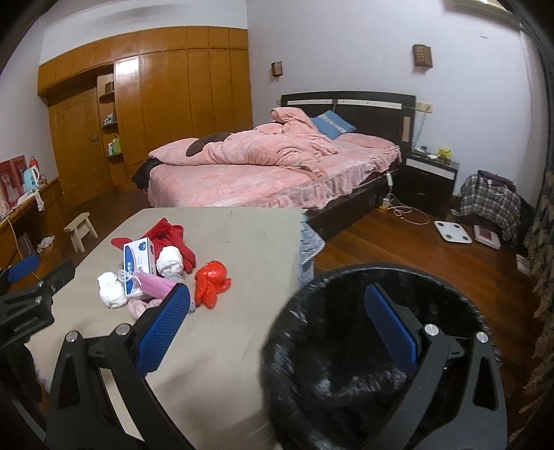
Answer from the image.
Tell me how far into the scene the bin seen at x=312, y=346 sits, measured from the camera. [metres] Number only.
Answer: 0.27
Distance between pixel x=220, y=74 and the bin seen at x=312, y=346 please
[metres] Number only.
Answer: 3.76
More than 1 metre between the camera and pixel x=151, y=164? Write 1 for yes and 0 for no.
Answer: 1
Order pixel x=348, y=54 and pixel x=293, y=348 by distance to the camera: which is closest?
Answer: pixel x=293, y=348
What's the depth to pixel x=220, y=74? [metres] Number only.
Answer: 2.73
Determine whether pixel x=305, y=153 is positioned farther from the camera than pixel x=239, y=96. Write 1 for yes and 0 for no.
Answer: 0
